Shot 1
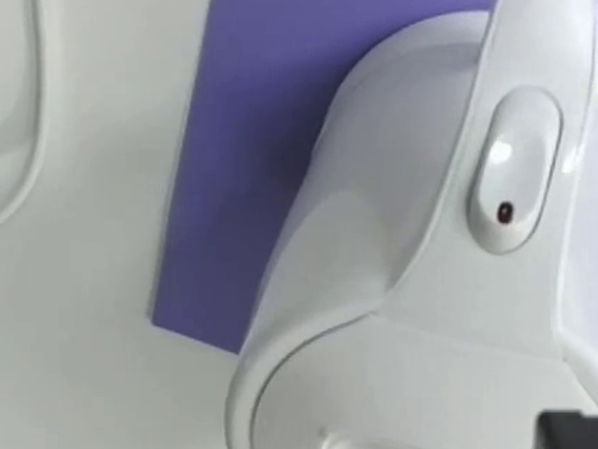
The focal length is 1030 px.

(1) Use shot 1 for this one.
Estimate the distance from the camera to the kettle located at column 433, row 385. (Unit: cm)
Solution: 27.3
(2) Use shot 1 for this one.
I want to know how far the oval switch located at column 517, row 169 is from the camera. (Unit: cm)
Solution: 24.3
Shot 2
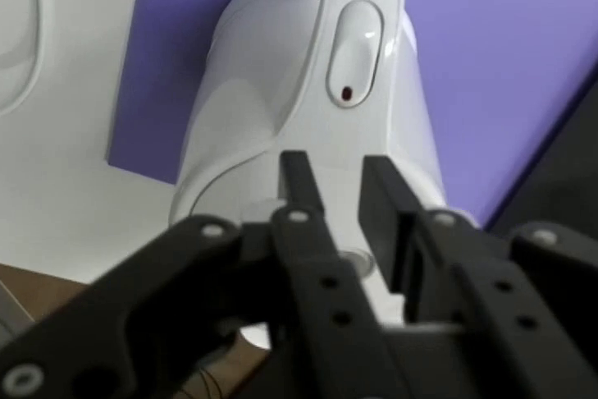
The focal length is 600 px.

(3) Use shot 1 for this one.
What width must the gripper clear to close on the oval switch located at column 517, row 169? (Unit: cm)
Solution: 1.7
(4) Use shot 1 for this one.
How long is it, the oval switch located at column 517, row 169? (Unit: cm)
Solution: 4.0
